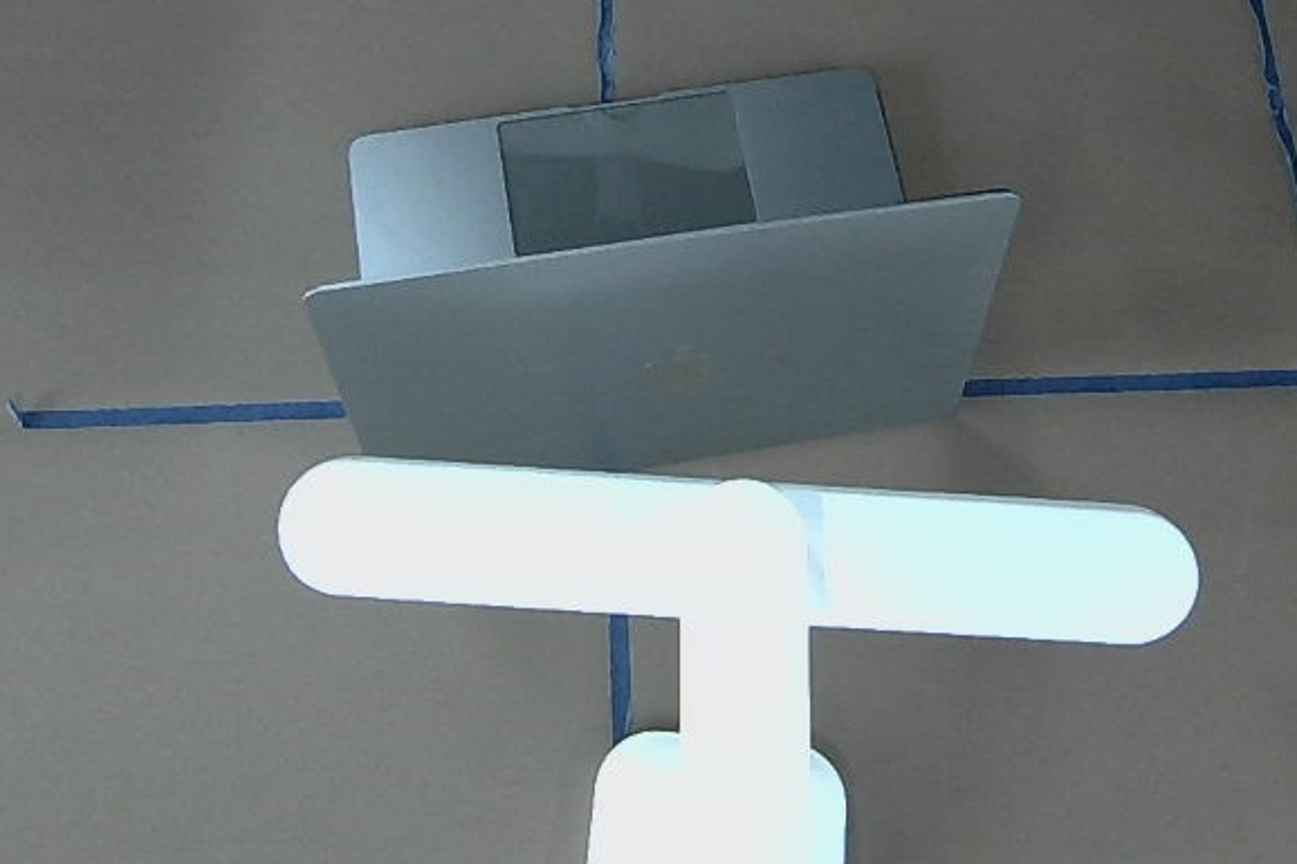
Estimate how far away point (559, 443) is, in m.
0.763
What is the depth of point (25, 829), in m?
0.737
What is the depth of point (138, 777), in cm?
75.0
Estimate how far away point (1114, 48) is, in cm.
93.8
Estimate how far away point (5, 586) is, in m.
0.782
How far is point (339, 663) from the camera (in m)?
0.776
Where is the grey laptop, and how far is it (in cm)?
(714, 274), 66.5 cm
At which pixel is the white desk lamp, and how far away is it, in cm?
(714, 858), 42.2 cm
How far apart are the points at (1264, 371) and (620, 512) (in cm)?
51.4
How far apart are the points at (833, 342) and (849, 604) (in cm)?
27.8
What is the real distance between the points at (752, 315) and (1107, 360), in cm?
25.6
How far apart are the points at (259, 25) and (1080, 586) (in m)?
0.637
